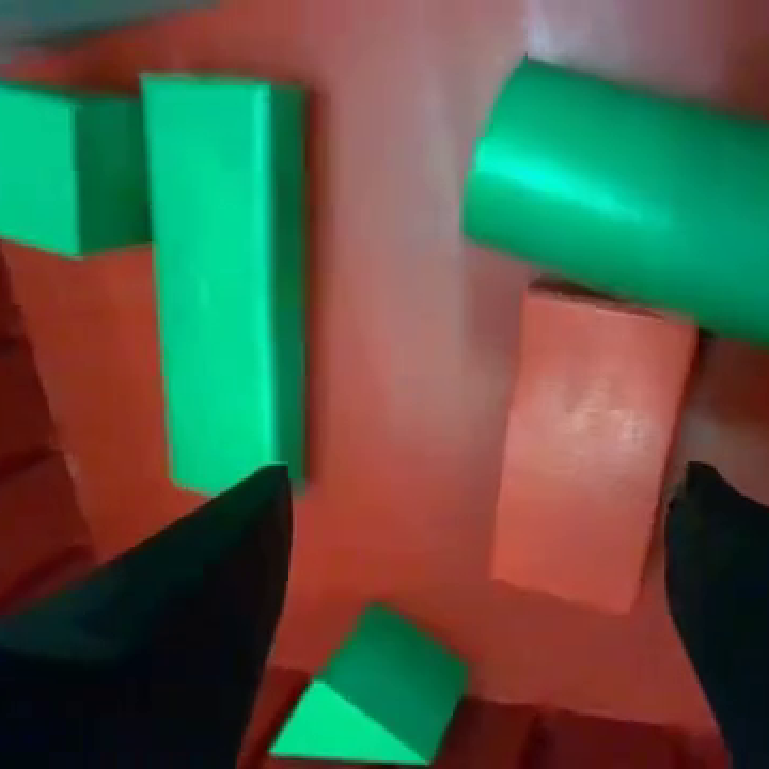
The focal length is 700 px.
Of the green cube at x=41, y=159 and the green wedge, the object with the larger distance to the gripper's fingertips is the green cube.
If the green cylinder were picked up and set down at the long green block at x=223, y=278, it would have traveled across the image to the left.
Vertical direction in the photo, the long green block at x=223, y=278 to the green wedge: down.
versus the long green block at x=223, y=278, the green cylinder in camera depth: closer
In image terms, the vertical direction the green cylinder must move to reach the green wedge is down.
